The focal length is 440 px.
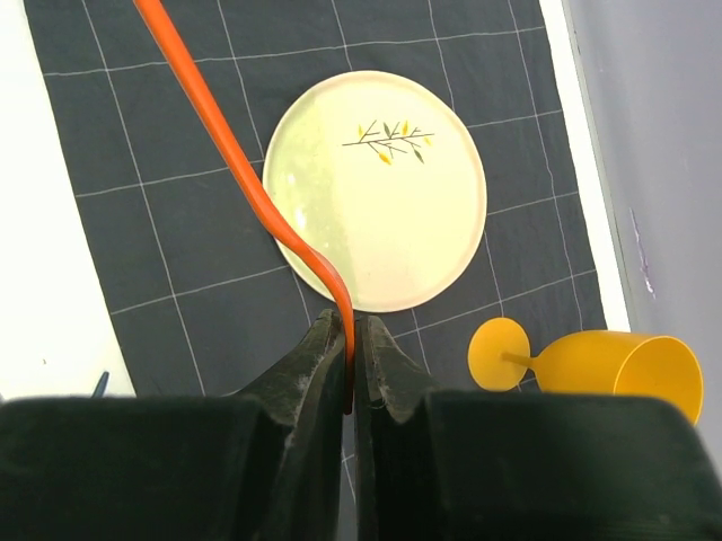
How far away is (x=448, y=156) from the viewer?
41.6cm

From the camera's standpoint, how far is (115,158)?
1.070ft

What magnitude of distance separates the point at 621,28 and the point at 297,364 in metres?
0.556

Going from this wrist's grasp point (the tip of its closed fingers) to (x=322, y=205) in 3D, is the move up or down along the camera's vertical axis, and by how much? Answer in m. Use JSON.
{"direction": "up", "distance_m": 0.070}

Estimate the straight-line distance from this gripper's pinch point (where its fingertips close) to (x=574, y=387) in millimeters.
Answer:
231

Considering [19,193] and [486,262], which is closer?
[19,193]

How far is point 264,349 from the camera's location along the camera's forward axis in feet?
1.183

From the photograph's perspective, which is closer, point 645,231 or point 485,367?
point 485,367

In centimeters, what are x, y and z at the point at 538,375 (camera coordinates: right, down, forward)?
(14.6, 8.8, 35.6)

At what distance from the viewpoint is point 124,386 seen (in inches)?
12.86

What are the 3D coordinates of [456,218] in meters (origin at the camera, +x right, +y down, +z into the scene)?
(0.092, -0.046, 0.418)

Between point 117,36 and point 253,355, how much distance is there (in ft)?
0.863

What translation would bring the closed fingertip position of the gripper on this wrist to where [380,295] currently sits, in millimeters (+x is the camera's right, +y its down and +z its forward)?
(22, 7, 241)

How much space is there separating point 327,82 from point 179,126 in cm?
12.6

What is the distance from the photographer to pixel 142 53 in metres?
0.333

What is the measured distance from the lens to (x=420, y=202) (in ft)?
1.331

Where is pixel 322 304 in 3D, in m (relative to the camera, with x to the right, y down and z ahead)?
(-0.031, 0.032, 0.377)

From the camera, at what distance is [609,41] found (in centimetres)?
48.6

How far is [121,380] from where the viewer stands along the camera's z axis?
1.070ft

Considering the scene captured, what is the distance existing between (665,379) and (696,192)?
0.794 ft

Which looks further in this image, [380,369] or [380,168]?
[380,168]

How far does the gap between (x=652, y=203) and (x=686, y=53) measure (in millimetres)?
153

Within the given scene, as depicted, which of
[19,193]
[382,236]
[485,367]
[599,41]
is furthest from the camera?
[599,41]

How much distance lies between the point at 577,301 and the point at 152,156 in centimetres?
43.4

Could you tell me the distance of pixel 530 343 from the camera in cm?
45.4

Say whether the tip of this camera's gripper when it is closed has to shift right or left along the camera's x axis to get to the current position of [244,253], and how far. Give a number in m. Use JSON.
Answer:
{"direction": "left", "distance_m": 0.089}

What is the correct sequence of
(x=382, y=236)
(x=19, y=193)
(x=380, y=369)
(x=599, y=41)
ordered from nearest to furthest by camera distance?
(x=380, y=369)
(x=19, y=193)
(x=382, y=236)
(x=599, y=41)
